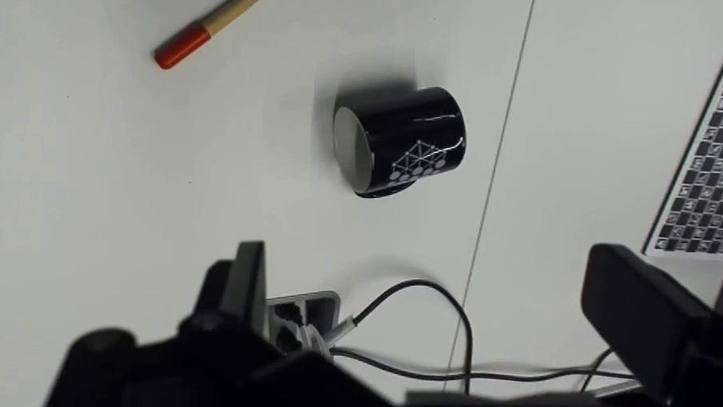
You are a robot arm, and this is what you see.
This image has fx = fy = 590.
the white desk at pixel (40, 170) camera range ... 18.3 inches
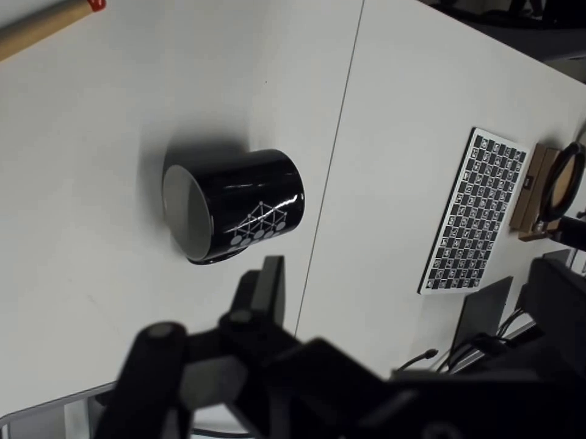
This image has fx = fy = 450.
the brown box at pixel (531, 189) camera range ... 35.0 inches
